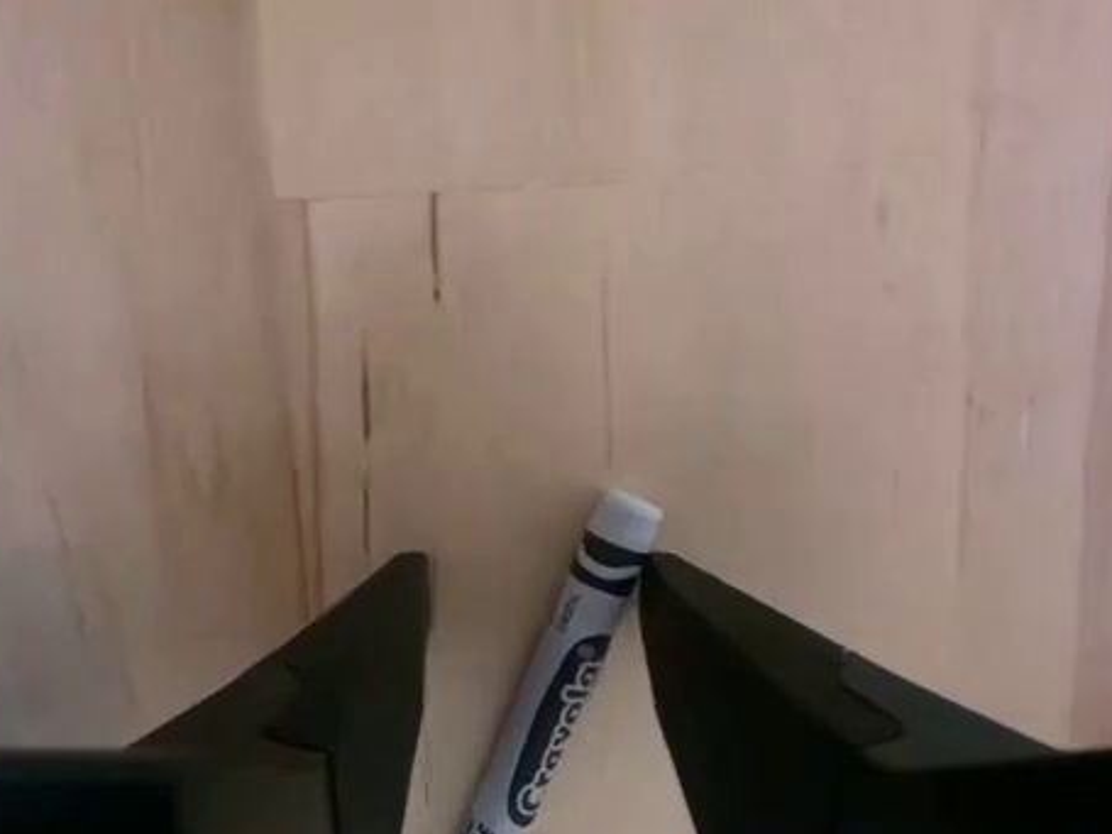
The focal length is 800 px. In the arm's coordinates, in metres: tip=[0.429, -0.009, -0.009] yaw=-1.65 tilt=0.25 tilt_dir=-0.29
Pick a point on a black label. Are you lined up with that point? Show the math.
Black label: pixel (565, 698)
Where the gripper would land: (546, 579)
Offset right in the image ~ 0.001 m
Offset up in the image ~ -0.014 m
Image right, in the arm's axes = (cos(yaw), sin(yaw)) = (cos(-1.65), sin(-1.65)) = (-0.079, -0.997)
Image up, in the arm's axes = (-sin(yaw), cos(yaw)) = (0.997, -0.079)
Move = offset right * image right + offset up * image up = 0.001 * (-0.079, -0.997) + (-0.014) * (0.997, -0.079) = (-0.014, 0.000) m
Target = tip + move = (0.429, -0.009) + (-0.014, 0.000) = (0.415, -0.009) m
Length of the move = sqrt((-0.014)**2 + 0.000**2) = 0.014 m
Lined up (within 0.02 m)? 0.014 < 0.02, so yes
